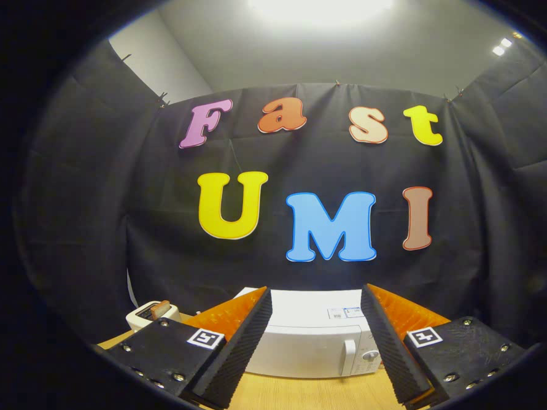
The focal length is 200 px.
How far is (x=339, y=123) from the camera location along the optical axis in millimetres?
769

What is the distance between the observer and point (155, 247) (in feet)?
2.527

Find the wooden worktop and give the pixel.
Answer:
[299,397]

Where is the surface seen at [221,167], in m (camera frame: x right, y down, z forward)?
(-0.218, -0.176, 0.805)

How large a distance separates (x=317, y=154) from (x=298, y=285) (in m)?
0.571

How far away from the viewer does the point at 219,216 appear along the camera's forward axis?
2.498 feet

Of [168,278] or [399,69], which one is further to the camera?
[399,69]

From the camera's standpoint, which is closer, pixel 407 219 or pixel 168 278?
pixel 407 219

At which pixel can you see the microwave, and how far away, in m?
[315, 342], 0.311 m

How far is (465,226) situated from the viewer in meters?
0.550

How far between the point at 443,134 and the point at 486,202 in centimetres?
44.4

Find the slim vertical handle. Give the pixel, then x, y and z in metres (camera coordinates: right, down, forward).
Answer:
(350,353), at (0.136, 0.357, 0.284)

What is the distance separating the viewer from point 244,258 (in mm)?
723

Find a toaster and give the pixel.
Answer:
(151, 313)

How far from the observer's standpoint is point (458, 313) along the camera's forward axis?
1.535ft

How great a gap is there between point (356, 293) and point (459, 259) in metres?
0.515

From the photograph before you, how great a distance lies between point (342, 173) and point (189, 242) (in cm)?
67.7

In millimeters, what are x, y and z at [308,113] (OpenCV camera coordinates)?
(136, -468, 806)

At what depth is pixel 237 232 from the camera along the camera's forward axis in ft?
2.425

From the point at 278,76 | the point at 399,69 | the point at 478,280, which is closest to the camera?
the point at 478,280

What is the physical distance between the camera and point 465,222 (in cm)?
55.1
